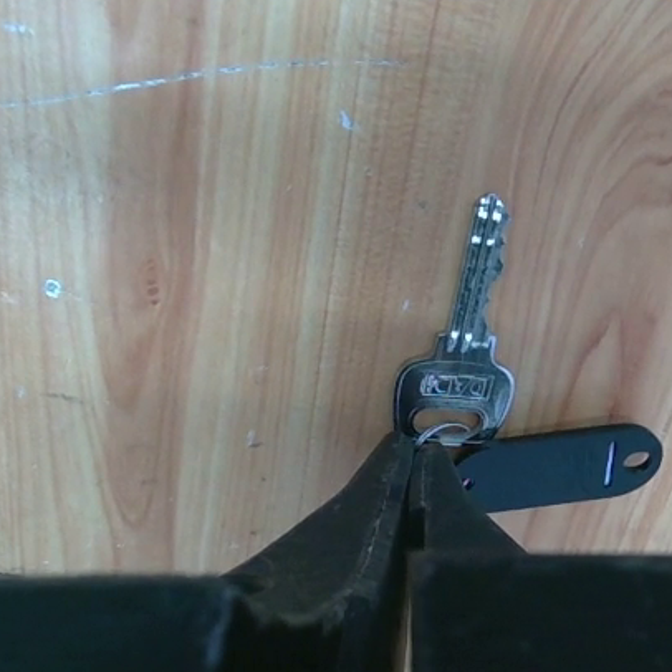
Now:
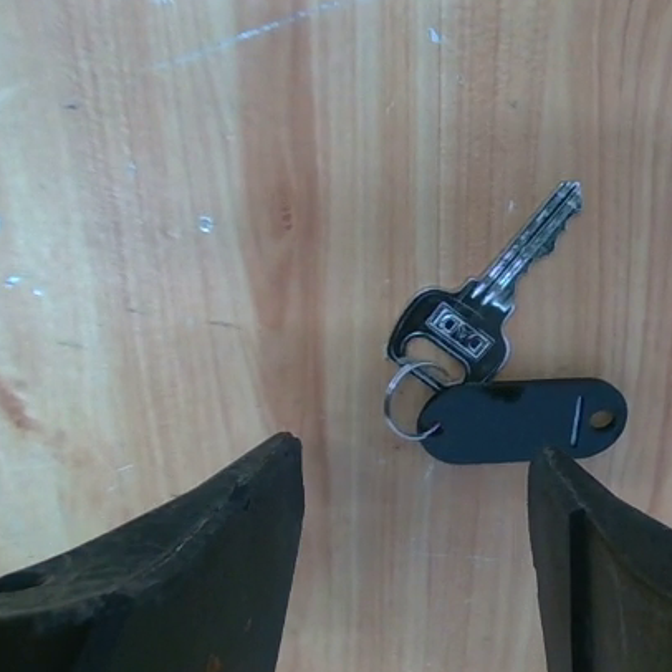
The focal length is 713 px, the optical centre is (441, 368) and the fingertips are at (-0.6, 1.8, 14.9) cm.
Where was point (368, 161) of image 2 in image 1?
[255, 242]
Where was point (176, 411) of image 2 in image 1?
out of view
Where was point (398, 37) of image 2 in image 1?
[305, 116]
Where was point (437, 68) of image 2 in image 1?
[345, 156]
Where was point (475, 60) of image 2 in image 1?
[388, 154]
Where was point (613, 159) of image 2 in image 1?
[517, 270]
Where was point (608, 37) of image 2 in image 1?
[529, 150]
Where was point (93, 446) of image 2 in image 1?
out of view
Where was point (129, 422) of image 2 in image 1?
out of view
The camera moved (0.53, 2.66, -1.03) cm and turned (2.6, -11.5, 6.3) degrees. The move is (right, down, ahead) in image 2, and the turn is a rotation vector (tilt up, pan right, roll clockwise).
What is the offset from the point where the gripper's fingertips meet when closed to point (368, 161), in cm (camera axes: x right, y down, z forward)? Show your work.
Match in image 1: (255, 242)
Lens distortion: small
With the camera's turn undone = (255, 242) rotated by (-2.6, 11.5, -6.3) degrees = (392, 291)
Shift in y = 291 - 161 = 130 px
Pixels from centre = 291 - 368 = -77 px
Depth = (focal length * move down - pixels from centre * move ahead) / shift = (713 * 2.66 - (-77) * (-1.03)) / 130 = (1896.58 - 79.31) / 130 = 1817.27 / 130 = 14.0 cm
Right of the camera = (x - centre x) * depth / focal length = (368 - 441) * 14.0 / 713 = -1.4 cm
Down from the camera = (y - centre y) * depth / focal length = (161 - 368) * 14.0 / 713 = -4.1 cm
From the fingertips = (right, down, depth) - fingertips = (-1.4, -4.1, 14.0) - (-0.6, 1.8, 14.9) = (-0.8, -5.9, -0.9) cm
Between the fingers? no
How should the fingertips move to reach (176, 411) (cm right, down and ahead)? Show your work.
Match in image 1: out of view, so can't triangulate
Depth by eye: about 15.6 cm
Right of the camera = (x - centre x) * depth / focal length = (176 - 441) * 15.6 / 713 = -5.8 cm
Down from the camera = (y - centre y) * depth / focal length = (411 - 368) * 15.6 / 713 = 0.9 cm
From the fingertips = (right, down, depth) - fingertips = (-5.8, 0.9, 15.6) - (-0.6, 1.8, 14.9) = (-5.2, -0.9, 0.7) cm
Between the fingers? no
